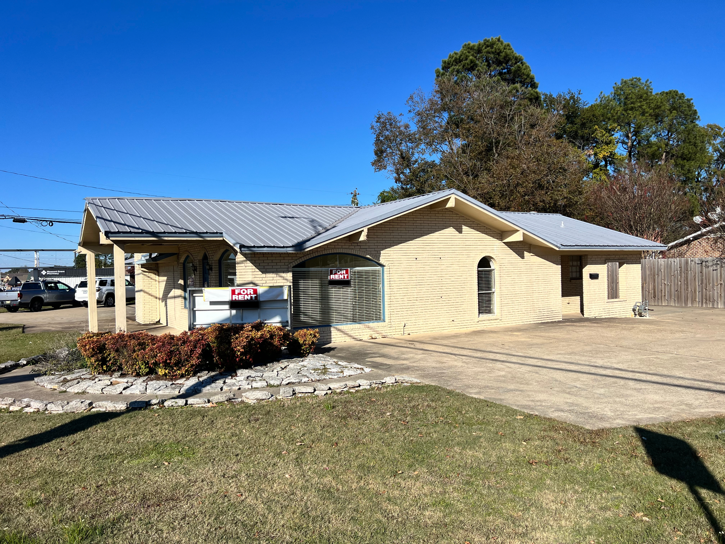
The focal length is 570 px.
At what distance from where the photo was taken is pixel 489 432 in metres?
6.47

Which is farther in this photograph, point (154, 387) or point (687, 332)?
point (687, 332)

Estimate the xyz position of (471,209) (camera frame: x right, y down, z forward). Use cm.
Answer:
(319, -183, 1659)

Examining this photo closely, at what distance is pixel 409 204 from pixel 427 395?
27.2 feet

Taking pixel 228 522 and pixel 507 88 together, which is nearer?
pixel 228 522

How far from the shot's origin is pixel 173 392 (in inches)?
342

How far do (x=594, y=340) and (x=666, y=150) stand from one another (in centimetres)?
4421

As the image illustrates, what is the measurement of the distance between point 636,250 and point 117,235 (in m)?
17.3

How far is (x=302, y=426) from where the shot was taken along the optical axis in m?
6.85

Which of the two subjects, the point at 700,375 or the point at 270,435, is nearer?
the point at 270,435

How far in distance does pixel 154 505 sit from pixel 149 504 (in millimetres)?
44

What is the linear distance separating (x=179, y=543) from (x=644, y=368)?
8891mm

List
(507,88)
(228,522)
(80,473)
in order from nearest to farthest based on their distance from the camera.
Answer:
(228,522), (80,473), (507,88)

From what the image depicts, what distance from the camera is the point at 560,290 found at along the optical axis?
1917 cm

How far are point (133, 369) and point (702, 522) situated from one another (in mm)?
8537

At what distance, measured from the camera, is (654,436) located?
20.2ft

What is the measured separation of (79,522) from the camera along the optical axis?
4.34 m

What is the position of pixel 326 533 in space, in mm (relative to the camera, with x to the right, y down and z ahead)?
(-265, 1932, 4184)

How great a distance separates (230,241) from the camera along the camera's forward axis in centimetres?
1311

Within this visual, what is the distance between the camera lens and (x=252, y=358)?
10484 mm

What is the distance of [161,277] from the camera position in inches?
853

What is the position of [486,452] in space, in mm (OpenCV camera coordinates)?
(1277, 1853, 5836)

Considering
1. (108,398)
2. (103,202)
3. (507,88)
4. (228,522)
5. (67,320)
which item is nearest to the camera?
(228,522)
